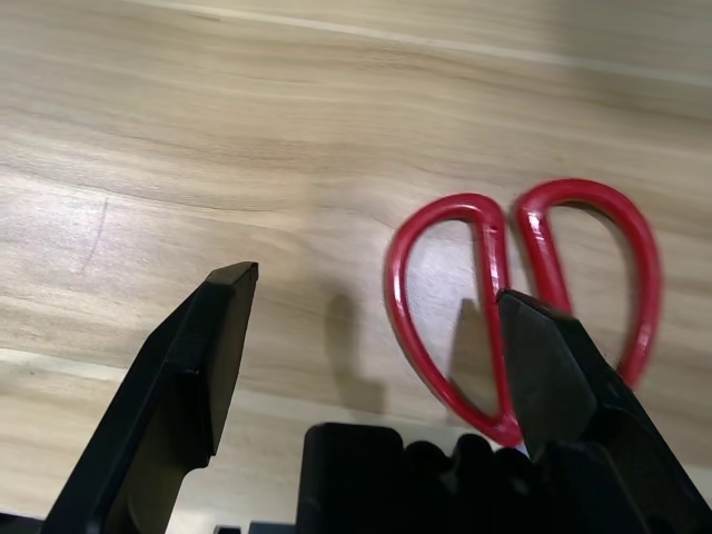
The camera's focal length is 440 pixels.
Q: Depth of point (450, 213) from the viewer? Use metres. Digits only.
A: 0.140
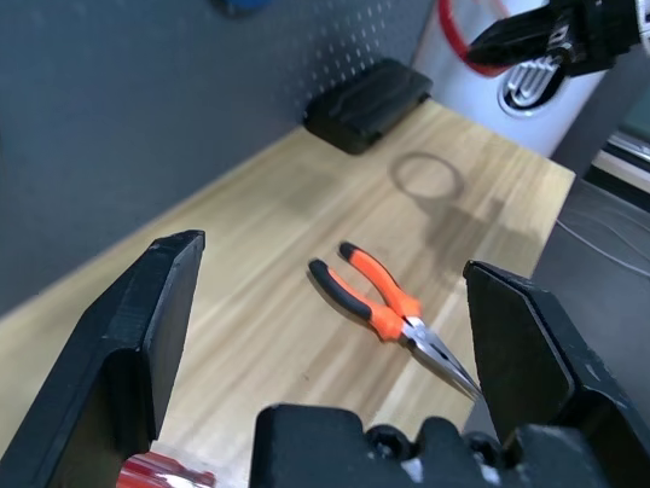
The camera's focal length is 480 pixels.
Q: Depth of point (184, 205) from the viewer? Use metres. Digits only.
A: 0.416
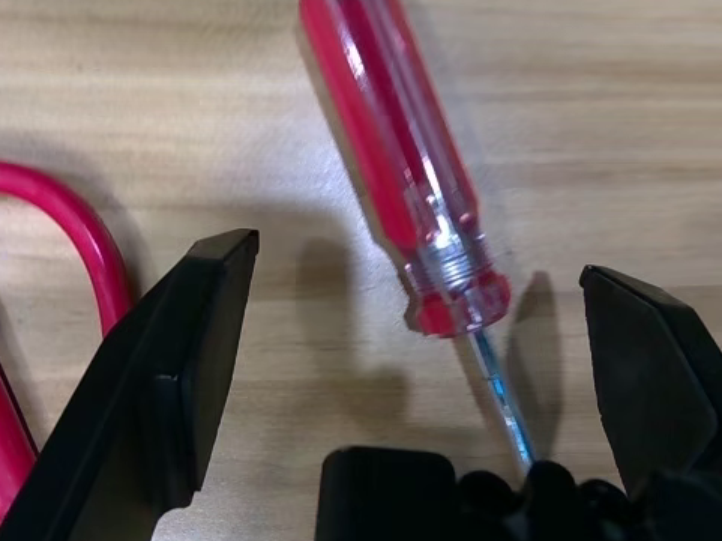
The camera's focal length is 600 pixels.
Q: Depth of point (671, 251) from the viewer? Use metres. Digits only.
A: 0.143
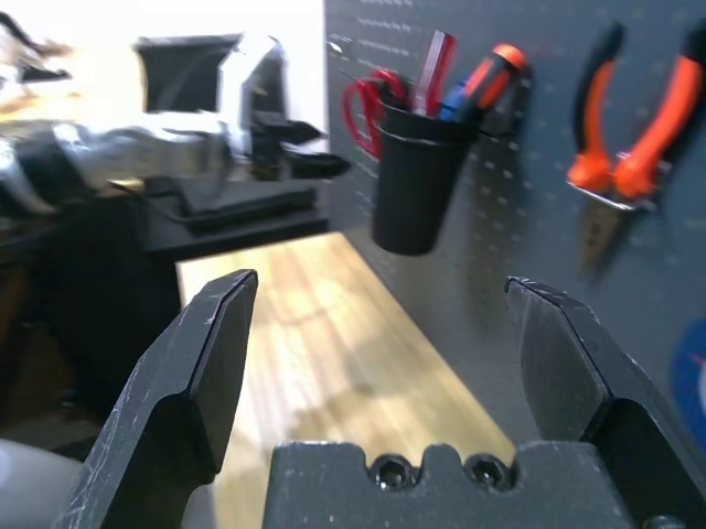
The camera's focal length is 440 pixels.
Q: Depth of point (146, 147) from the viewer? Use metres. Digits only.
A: 0.386
